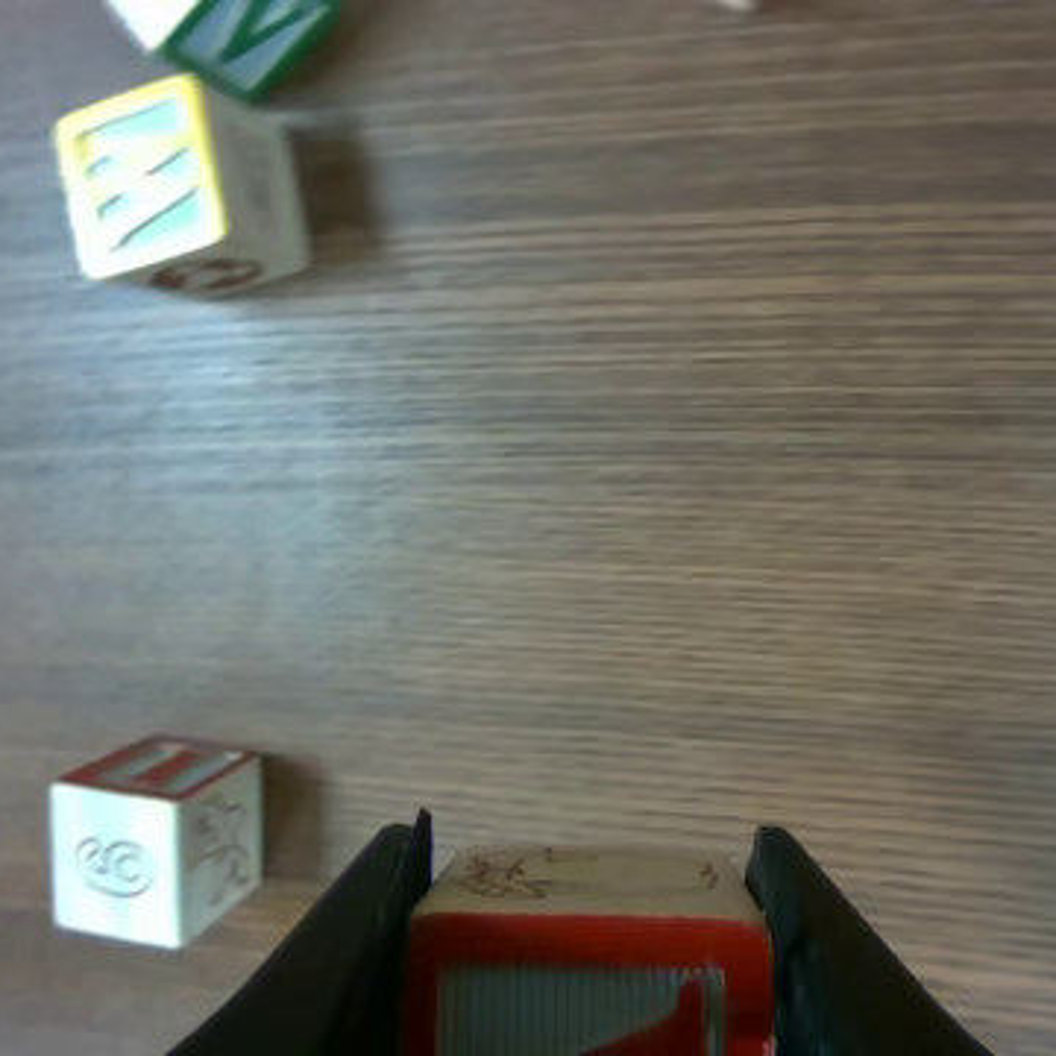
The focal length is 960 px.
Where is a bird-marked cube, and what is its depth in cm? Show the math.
Location: (171, 159)
Edges: (68, 213), (292, 166)
Size in pixels = sqrt((292 - 68)**2 + (213 - 166)**2) = 229 px
Actual size ~ 4.2 cm
Distance from the camera = focal length * actual size / size in pixels = 960 * 4.2 / 229 = 17.6 cm
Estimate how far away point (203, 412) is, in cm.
20.3
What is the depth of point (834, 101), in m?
0.17
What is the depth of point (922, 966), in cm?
18.2
